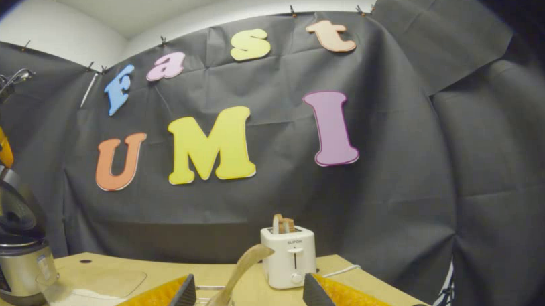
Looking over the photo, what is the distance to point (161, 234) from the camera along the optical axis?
2.414 feet

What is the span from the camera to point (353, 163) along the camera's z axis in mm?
741

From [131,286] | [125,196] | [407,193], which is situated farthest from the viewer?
[125,196]

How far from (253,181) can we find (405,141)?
1.924ft

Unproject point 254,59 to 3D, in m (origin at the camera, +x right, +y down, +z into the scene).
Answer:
(-0.066, -0.499, 0.940)

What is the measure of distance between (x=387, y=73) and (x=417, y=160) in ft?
1.327

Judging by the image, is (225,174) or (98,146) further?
(98,146)

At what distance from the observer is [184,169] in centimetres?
81.5

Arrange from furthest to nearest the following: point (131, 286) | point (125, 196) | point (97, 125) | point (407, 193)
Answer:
1. point (97, 125)
2. point (125, 196)
3. point (407, 193)
4. point (131, 286)

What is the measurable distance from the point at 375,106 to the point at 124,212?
1149mm

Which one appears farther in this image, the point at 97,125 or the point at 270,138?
the point at 97,125

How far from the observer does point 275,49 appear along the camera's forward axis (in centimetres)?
94.0

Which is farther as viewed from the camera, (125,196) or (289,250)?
(125,196)

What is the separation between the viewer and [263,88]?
883 mm

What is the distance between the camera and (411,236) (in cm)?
62.5

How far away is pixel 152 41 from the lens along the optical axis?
5.331 feet

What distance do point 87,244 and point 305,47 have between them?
1546mm

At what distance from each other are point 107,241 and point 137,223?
0.827 ft

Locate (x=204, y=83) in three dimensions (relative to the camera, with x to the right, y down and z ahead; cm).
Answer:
(-29.7, -37.9, 94.7)

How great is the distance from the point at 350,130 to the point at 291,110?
0.230 metres

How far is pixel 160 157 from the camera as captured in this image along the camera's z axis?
0.850 m

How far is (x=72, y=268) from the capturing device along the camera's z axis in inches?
18.41

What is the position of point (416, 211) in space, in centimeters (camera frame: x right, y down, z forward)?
(52.5, 20.0, 64.4)
